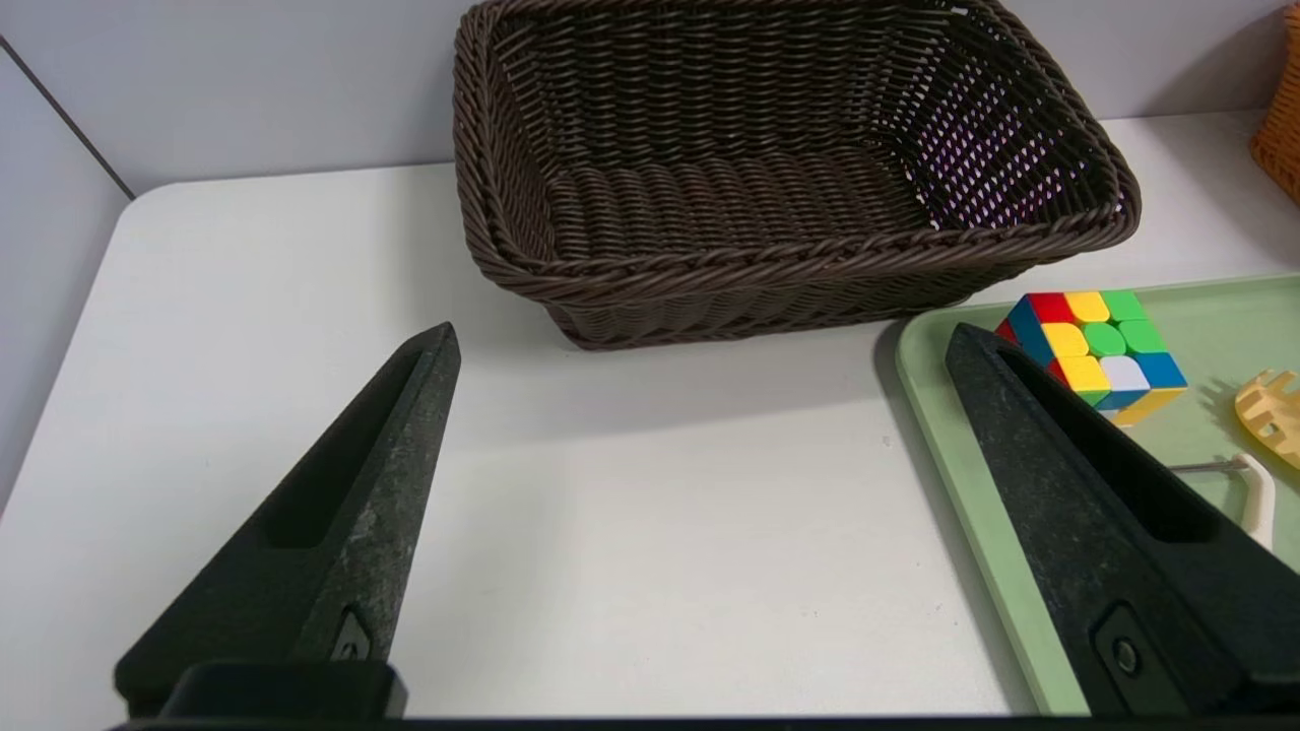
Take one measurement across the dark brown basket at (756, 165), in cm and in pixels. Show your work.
Real size ≈ 29.8 cm
Edges: (457, 174), (1130, 174)
Size in pixels = 1130 − 457 = 673 px
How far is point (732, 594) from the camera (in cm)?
28.4
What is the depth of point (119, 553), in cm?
28.6
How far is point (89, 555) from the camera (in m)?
0.286
